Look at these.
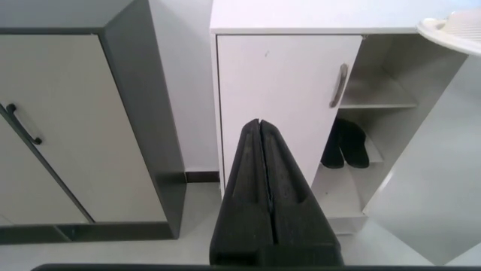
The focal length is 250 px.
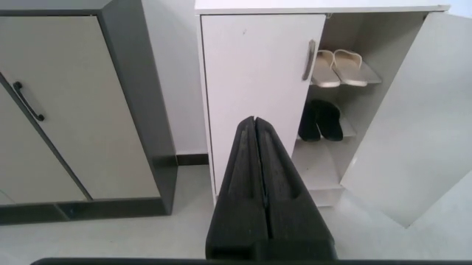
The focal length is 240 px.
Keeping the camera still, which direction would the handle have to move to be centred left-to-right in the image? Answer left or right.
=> Right.
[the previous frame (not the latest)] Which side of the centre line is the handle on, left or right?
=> Right.
